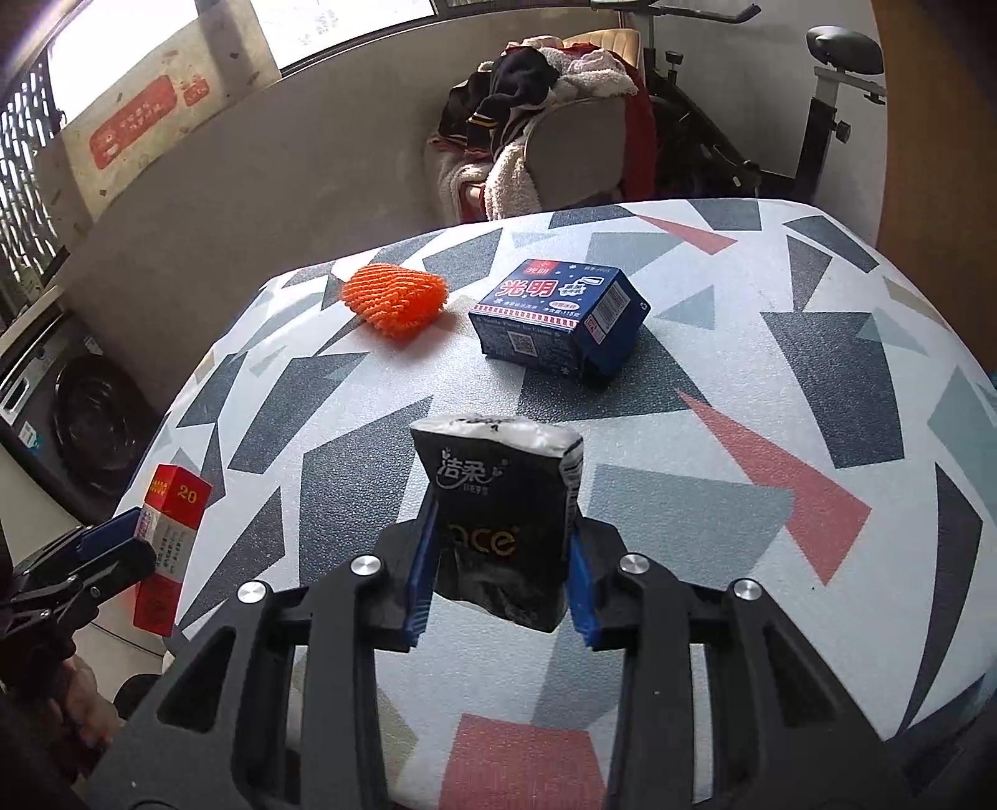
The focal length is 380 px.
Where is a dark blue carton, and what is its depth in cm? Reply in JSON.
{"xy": [558, 318], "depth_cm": 23.0}
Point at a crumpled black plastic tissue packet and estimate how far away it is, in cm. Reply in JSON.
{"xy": [498, 505], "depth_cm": 9.8}
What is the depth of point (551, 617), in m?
0.102
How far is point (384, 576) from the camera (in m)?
0.077
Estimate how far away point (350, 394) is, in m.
0.307
